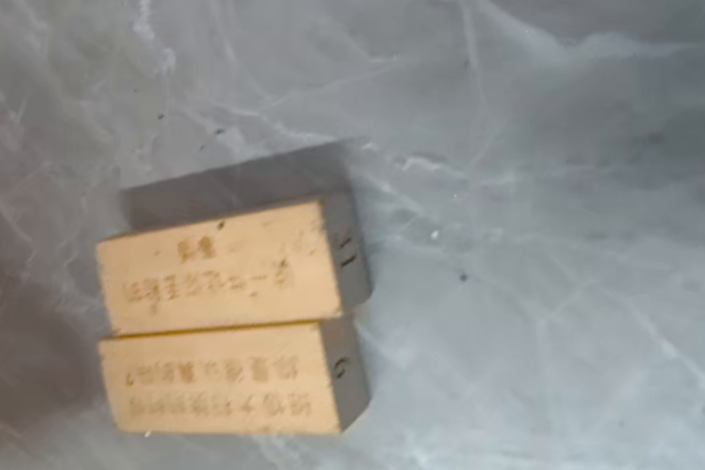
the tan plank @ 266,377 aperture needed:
1.0 inches
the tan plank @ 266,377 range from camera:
6.4 inches
